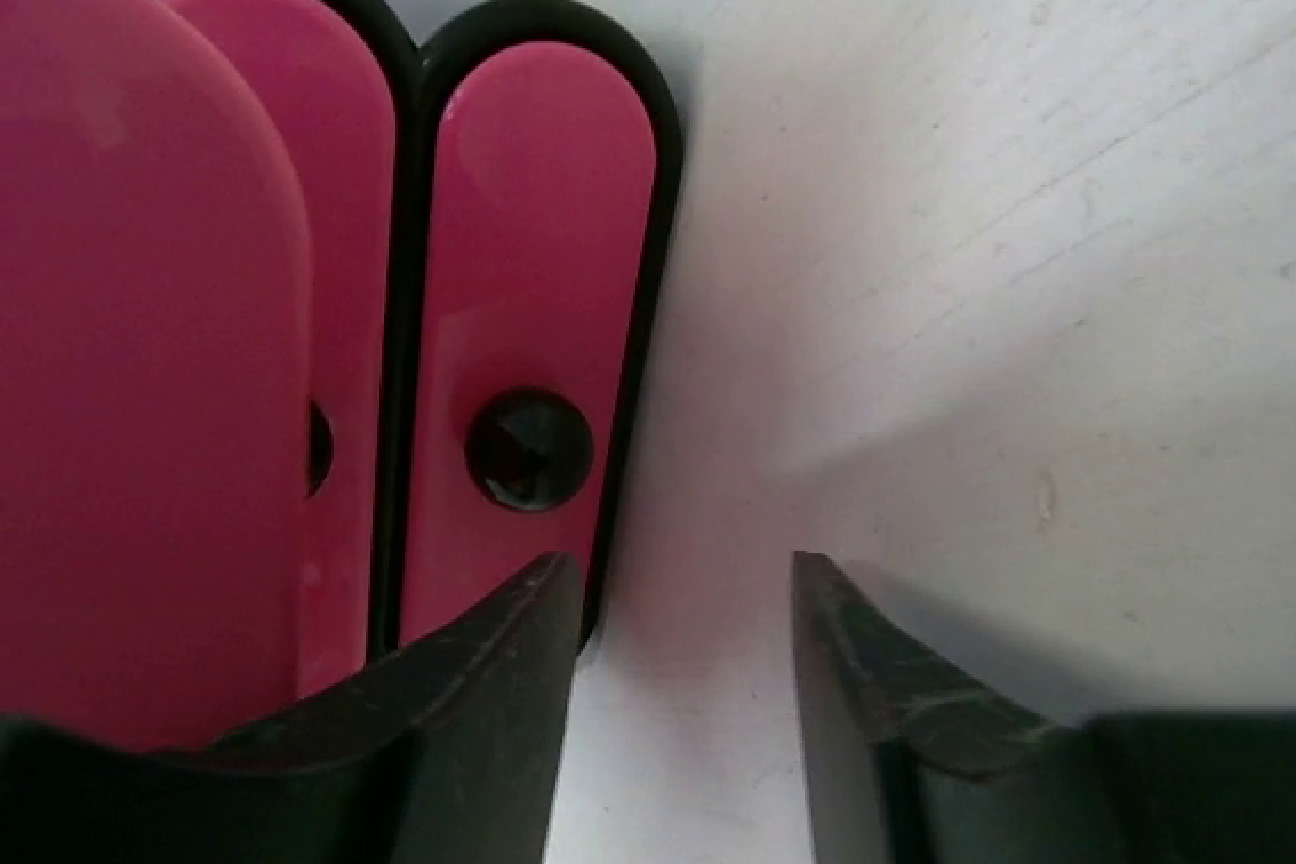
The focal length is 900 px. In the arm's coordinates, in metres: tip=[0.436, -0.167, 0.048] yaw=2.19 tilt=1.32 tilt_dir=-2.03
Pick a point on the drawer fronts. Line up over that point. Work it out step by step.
Drawer fronts: at (522, 323)
Going straight down, the gripper lands at: (828, 571)
Offset right in the picture ≈ -0.079 m
Offset up in the picture ≈ 0.063 m
Picture right, in the arm's axes = (cos(yaw), sin(yaw)) = (cos(2.19), sin(2.19)) = (-0.580, 0.814)
Picture up, in the arm's axes = (-sin(yaw), cos(yaw)) = (-0.814, -0.580)
Move = offset right × picture right + offset up × picture up = -0.079 × (-0.580, 0.814) + 0.063 × (-0.814, -0.580) = (-0.005, -0.101) m
Target = tip + move = (0.436, -0.167) + (-0.005, -0.101) = (0.431, -0.268) m
Length of the move = √((-0.005)² + (-0.101)²) = 0.101 m
Already lined up (within 0.02 m)? 0.101 ≥ 0.02, so no
